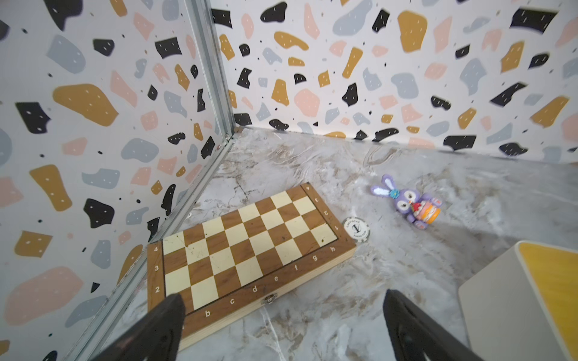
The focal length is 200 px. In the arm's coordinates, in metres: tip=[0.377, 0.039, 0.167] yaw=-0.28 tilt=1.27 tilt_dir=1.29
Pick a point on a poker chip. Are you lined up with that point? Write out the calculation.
Poker chip: pixel (355, 229)
Spot straight below the gripper: below the image
Offset right in the image: about 0.101 m
Offset up in the image: about 0.144 m
Image right, in the arm's axes = (cos(yaw), sin(yaw)) = (cos(-0.28), sin(-0.28)) = (0.961, -0.276)
Image up, in the arm's axes = (-sin(yaw), cos(yaw)) = (0.276, 0.961)
Move = offset right * image right + offset up * image up = 0.101 * (0.961, -0.276) + 0.144 * (0.276, 0.961) = (0.137, 0.111) m
New position = tip + move = (0.377, 0.039) + (0.137, 0.111) = (0.514, 0.150) m
Length of the move = sqrt(0.137^2 + 0.111^2) = 0.176 m
Lined up (within 0.02 m)? 0.176 >= 0.02, so no
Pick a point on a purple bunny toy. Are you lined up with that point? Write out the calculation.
Purple bunny toy: pixel (409, 202)
Spot straight below the gripper: below the image
Offset right in the image: about 0.185 m
Offset up in the image: about 0.170 m
Image right, in the arm's axes = (cos(yaw), sin(yaw)) = (cos(-0.28), sin(-0.28)) = (0.961, -0.276)
Image up, in the arm's axes = (-sin(yaw), cos(yaw)) = (0.276, 0.961)
Move = offset right * image right + offset up * image up = 0.185 * (0.961, -0.276) + 0.170 * (0.276, 0.961) = (0.225, 0.112) m
New position = tip + move = (0.377, 0.039) + (0.225, 0.112) = (0.602, 0.151) m
Length of the move = sqrt(0.225^2 + 0.112^2) = 0.251 m
Lined up (within 0.02 m)? 0.251 >= 0.02, so no
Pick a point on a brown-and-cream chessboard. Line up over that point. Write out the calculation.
Brown-and-cream chessboard: pixel (250, 247)
Spot straight below the gripper: below the image
Offset right in the image: about -0.047 m
Offset up in the image: about 0.102 m
Image right, in the arm's axes = (cos(yaw), sin(yaw)) = (cos(-0.28), sin(-0.28)) = (0.961, -0.276)
Image up, in the arm's axes = (-sin(yaw), cos(yaw)) = (0.276, 0.961)
Move = offset right * image right + offset up * image up = -0.047 * (0.961, -0.276) + 0.102 * (0.276, 0.961) = (-0.017, 0.111) m
New position = tip + move = (0.377, 0.039) + (-0.017, 0.111) = (0.360, 0.150) m
Length of the move = sqrt((-0.017)^2 + 0.111^2) = 0.112 m
Lined up before moving (within 0.02 m)? 0.112 >= 0.02, so no
